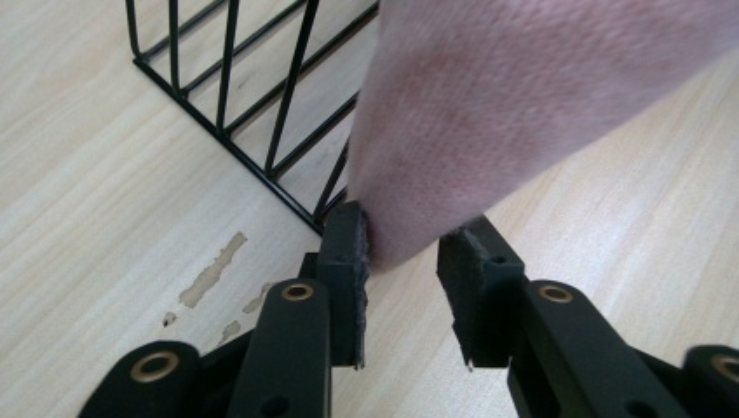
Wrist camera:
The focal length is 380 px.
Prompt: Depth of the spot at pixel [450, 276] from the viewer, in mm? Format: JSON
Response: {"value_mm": 96}

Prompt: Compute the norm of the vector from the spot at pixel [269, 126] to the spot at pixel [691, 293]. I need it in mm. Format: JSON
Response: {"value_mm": 224}

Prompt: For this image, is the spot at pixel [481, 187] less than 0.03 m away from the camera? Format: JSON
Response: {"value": false}

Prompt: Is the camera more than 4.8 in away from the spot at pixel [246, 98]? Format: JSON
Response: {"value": true}

